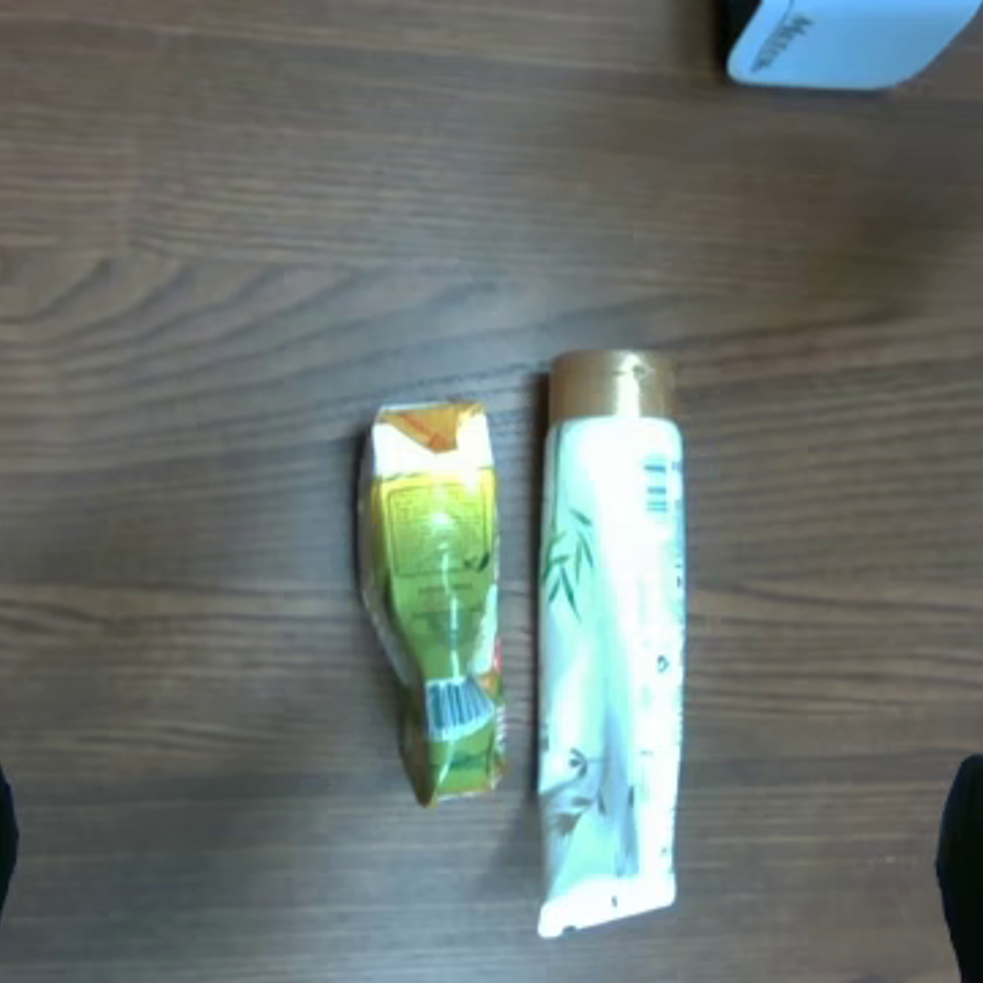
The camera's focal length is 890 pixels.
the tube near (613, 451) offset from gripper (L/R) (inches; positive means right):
2.0
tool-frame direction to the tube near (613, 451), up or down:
down
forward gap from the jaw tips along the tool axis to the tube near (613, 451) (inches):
8.4
